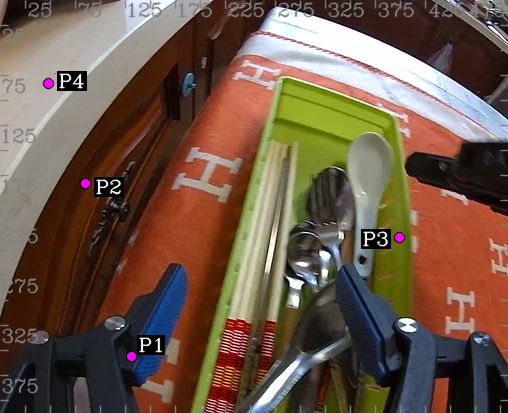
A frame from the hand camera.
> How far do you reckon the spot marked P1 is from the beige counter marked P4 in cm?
15.6
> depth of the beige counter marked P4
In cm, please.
12.0
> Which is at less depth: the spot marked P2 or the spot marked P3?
spot marked P3
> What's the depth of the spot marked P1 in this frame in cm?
6.5
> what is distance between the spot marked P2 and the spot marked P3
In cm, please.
25.5
